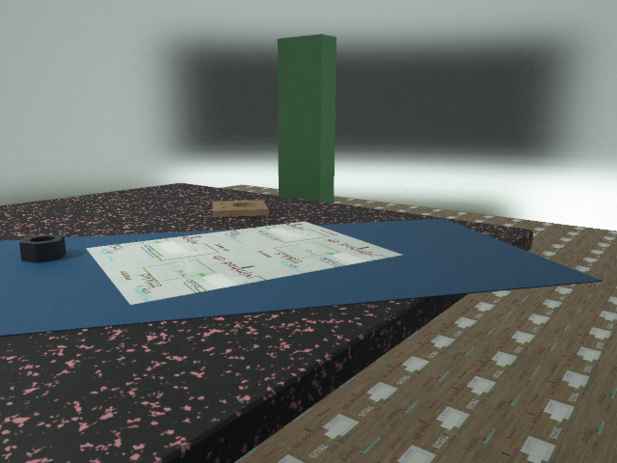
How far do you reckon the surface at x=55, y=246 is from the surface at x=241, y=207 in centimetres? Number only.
30.9

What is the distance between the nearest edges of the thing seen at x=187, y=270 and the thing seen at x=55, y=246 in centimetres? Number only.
2.3

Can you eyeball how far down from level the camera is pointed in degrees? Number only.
13

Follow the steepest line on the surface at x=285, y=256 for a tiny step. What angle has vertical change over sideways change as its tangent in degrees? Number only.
0

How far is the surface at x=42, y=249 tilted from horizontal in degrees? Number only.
89

